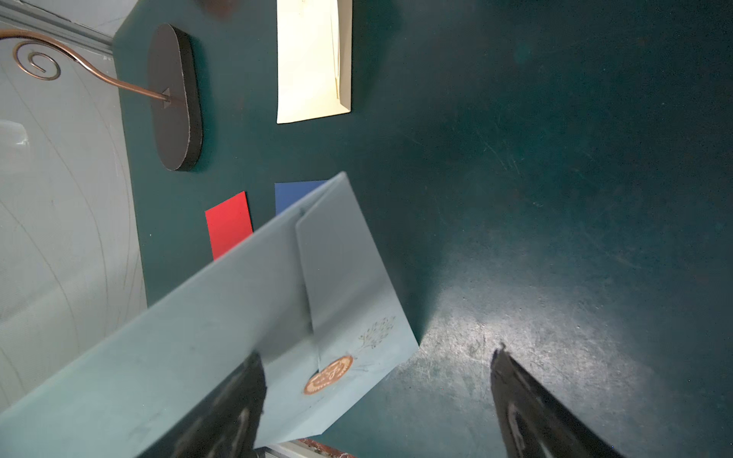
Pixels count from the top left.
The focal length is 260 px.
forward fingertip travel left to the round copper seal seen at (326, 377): 36 millimetres
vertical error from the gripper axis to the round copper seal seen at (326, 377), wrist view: 57 millimetres down
